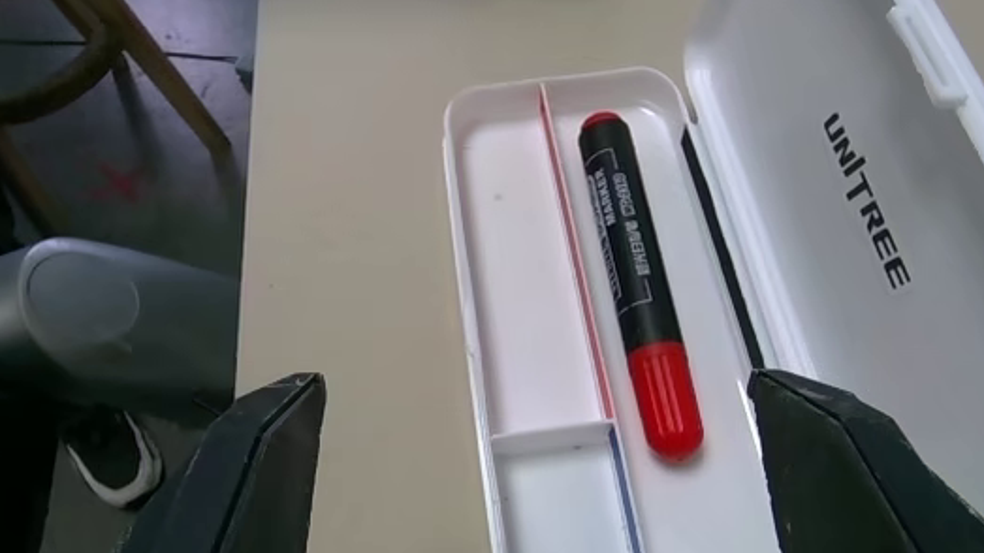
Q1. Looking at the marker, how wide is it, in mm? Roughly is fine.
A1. 16 mm.

